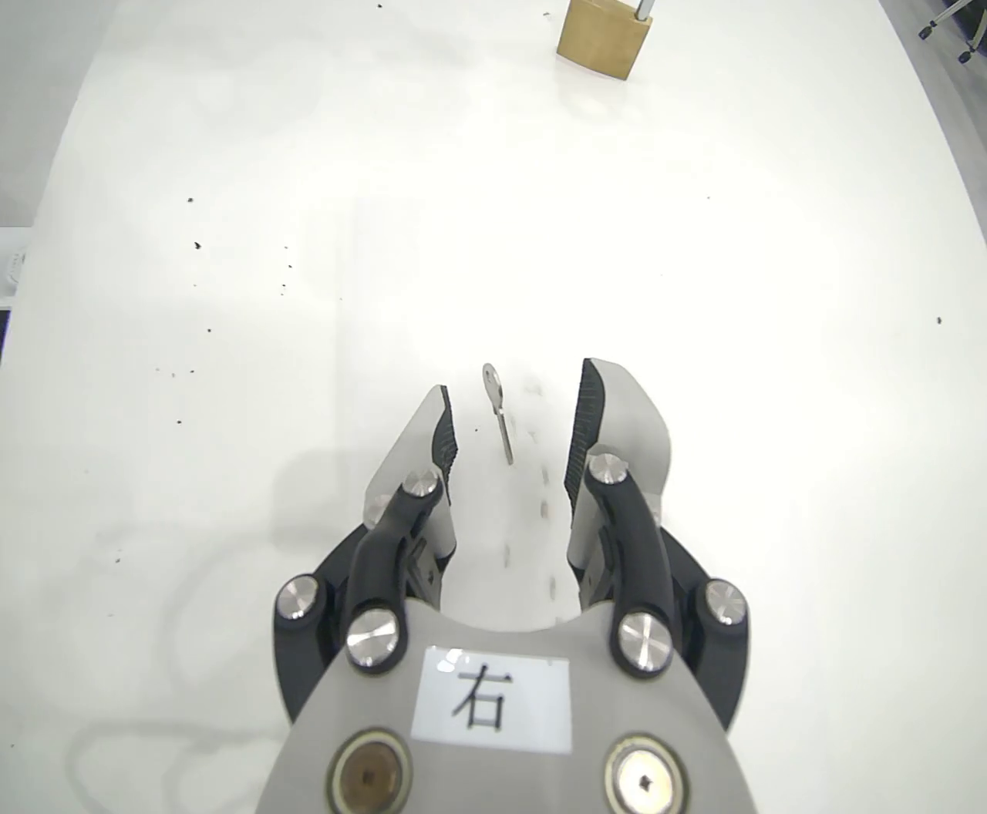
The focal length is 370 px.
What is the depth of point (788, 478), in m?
0.158
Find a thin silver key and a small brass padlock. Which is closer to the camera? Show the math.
Thin silver key: at (496, 412), depth ≈ 15.3 cm
Small brass padlock: at (603, 37), depth ≈ 18.8 cm
Comparison: 15.3 < 18.8
Answer: thin silver key
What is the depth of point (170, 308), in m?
0.152
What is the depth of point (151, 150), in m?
0.167
